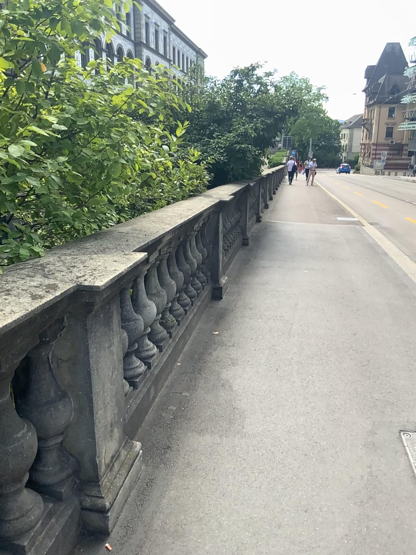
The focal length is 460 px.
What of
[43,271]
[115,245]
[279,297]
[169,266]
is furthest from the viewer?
[279,297]

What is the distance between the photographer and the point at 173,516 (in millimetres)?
1896

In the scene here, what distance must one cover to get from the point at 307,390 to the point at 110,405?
150 cm

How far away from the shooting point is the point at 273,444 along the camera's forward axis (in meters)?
2.40

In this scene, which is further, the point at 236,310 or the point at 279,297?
the point at 279,297

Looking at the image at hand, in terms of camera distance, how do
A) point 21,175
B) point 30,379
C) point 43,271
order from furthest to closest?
point 21,175
point 30,379
point 43,271

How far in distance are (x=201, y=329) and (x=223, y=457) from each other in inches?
65.8

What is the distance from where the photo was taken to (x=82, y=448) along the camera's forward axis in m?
1.79

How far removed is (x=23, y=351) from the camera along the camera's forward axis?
1.41 meters

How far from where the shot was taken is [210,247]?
4648 millimetres

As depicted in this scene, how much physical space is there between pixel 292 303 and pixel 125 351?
8.64 feet

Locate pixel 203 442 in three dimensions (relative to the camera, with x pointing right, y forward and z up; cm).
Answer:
(-2, 239, -88)

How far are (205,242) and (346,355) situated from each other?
172cm

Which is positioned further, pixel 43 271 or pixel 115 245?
pixel 115 245

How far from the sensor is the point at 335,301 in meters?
4.61

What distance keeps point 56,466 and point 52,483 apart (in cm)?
6

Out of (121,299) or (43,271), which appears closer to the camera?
(43,271)

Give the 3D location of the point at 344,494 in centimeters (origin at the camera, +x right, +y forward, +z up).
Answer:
(61, 206, -99)

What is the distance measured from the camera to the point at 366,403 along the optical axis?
9.31 ft

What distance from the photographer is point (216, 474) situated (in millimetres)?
2150

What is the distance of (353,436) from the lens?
2498mm

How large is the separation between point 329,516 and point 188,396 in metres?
1.13

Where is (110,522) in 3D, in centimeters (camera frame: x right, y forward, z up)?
(-39, 187, -101)
